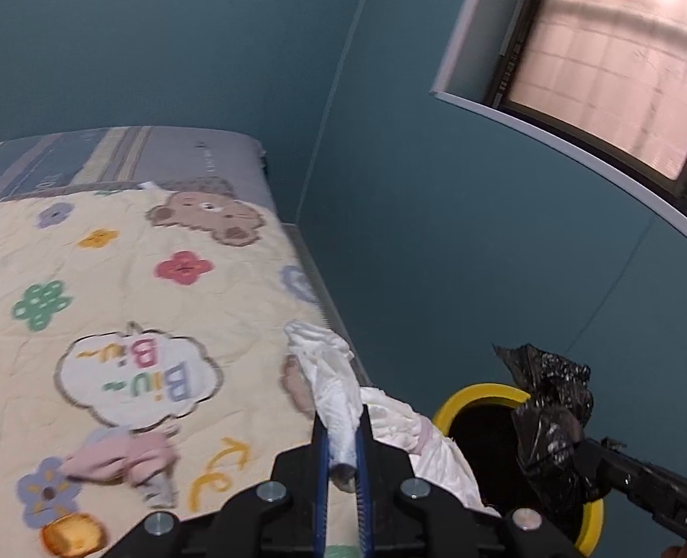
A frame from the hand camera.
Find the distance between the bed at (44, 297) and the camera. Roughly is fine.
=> 38 centimetres
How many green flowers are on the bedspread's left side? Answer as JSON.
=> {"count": 1}
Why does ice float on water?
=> Ice floats because it is less dense than liquid water.
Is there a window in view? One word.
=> Yes
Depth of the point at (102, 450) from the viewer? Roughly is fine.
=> 24 centimetres
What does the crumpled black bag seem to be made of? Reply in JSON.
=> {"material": "plastic"}
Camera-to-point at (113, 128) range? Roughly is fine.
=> 124 centimetres
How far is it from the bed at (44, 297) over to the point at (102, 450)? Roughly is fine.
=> 28 centimetres
